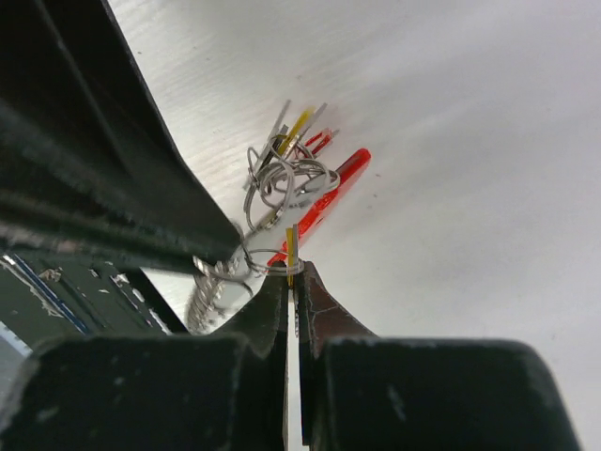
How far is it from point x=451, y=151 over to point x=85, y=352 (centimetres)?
20.9
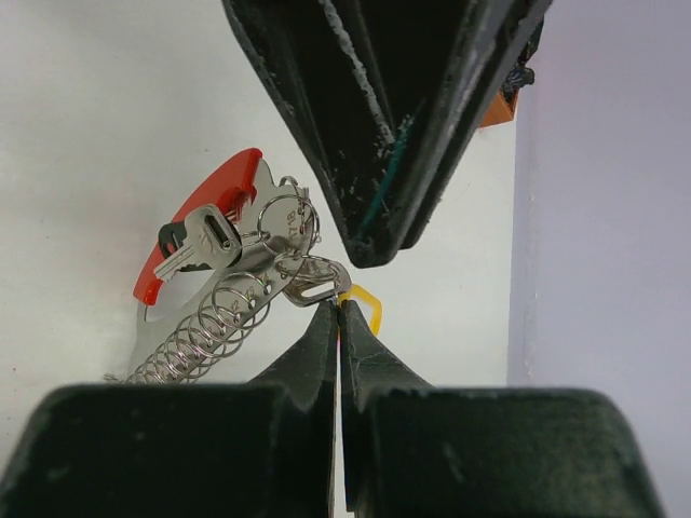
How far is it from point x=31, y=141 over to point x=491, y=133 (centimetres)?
54.5
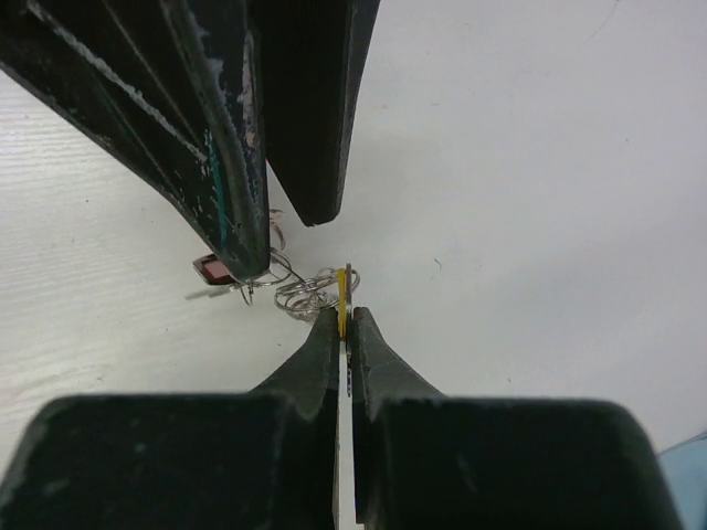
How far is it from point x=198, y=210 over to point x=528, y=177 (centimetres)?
33.1
